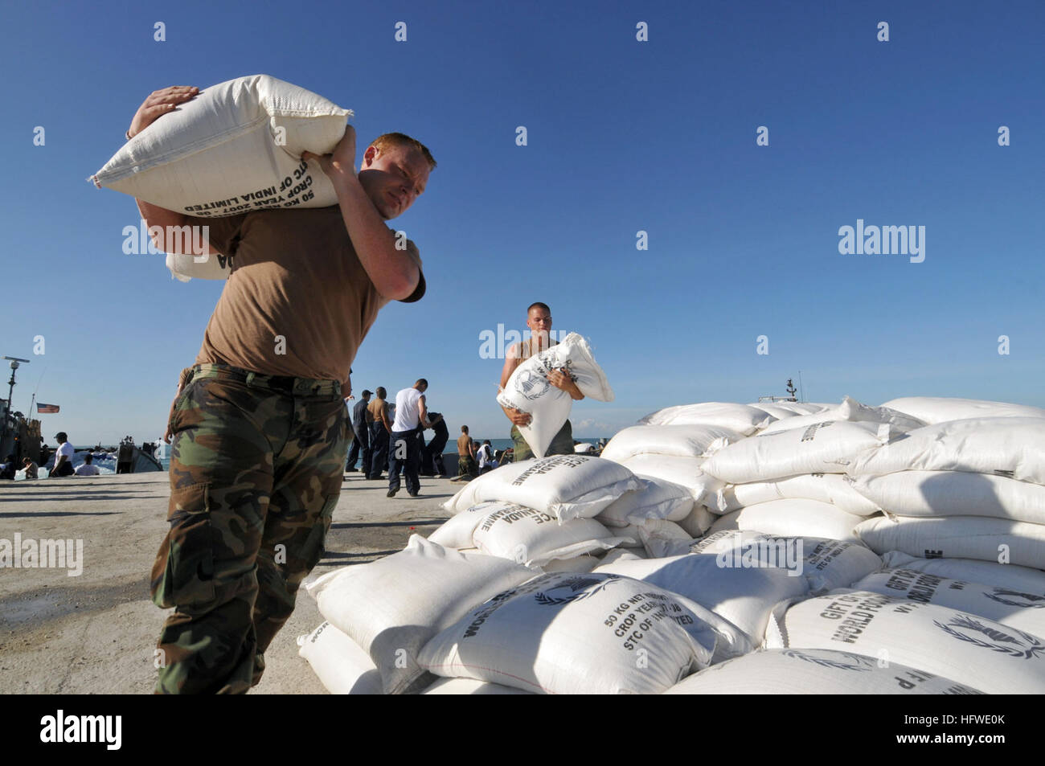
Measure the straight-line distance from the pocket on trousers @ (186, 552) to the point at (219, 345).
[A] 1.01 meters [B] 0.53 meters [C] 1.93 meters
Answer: B
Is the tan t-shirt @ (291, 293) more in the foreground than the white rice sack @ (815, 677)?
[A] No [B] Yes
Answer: A
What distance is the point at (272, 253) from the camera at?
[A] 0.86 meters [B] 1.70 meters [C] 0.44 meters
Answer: B
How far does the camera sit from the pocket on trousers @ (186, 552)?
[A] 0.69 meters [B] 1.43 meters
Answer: B
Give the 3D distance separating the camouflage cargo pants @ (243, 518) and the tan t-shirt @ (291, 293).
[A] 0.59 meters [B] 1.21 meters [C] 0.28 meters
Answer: A
